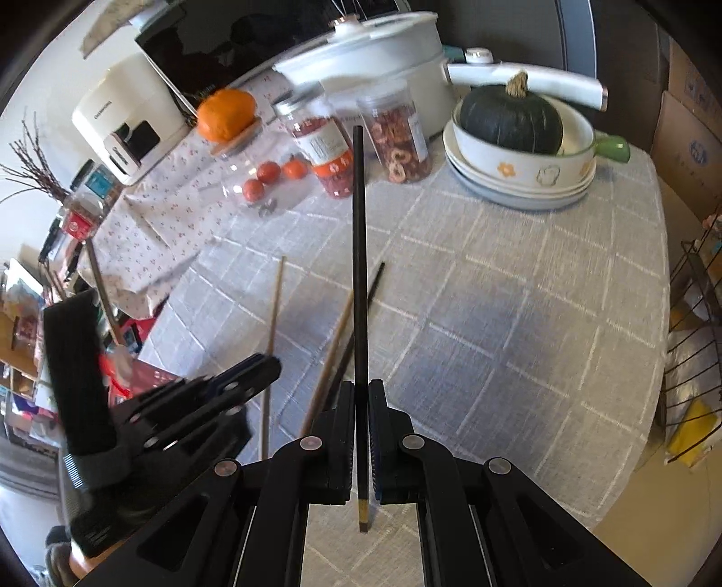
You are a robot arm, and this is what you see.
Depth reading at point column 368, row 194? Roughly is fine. 314 millimeters.
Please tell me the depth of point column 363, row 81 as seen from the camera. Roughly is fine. 225 millimeters.
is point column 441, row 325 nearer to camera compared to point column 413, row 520 Nope.
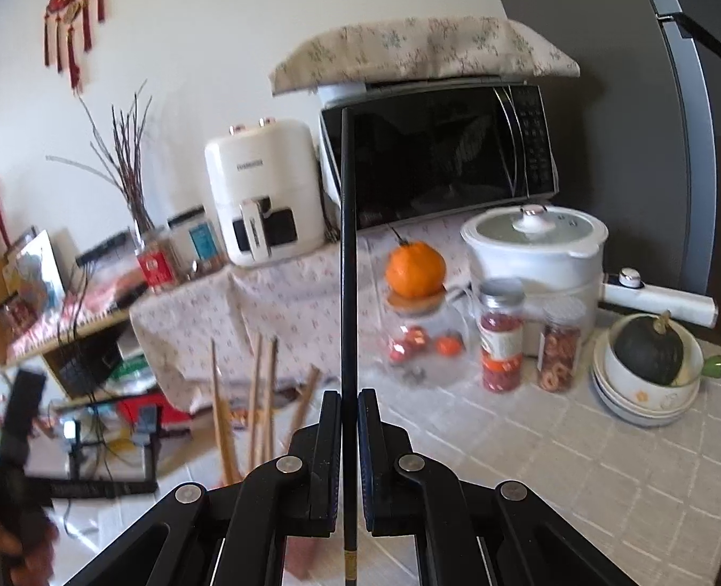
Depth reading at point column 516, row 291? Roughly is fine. 358 millimeters.
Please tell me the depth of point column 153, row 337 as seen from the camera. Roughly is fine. 678 millimeters.
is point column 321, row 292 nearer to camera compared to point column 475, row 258 Nope.
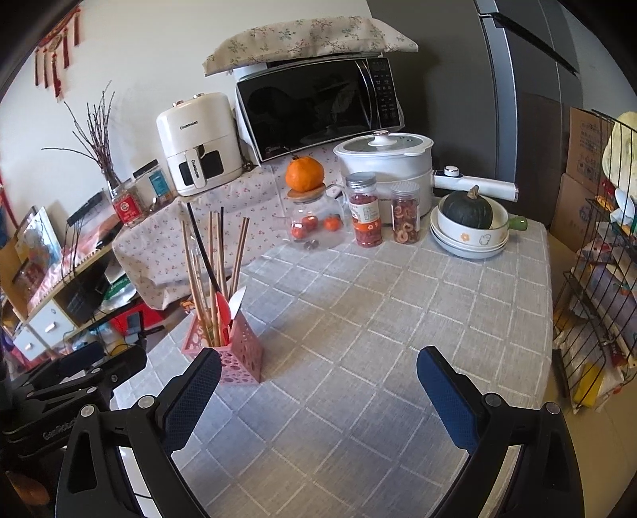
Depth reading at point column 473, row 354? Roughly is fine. 281 millimeters.
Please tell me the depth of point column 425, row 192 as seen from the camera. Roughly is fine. 488 millimeters.
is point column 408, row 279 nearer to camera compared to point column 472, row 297 Nope.
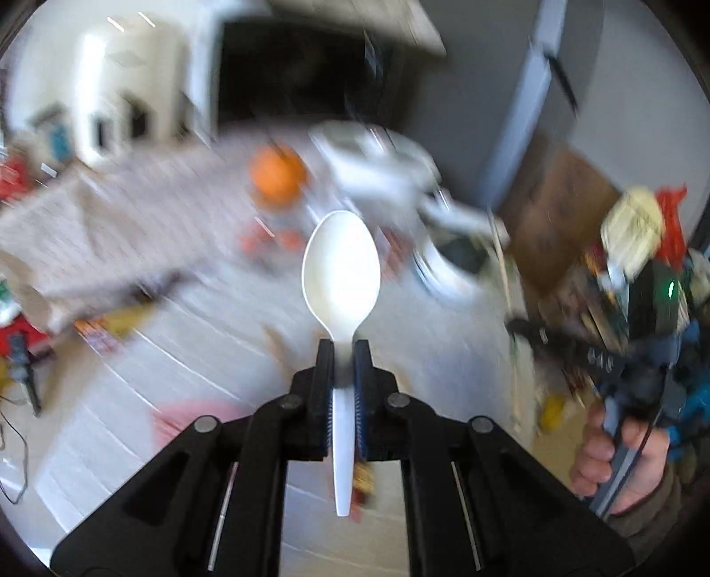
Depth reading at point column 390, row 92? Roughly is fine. 556 millimeters.
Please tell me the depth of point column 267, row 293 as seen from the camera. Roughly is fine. 414 millimeters.
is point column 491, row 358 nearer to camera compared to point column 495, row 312 Yep.
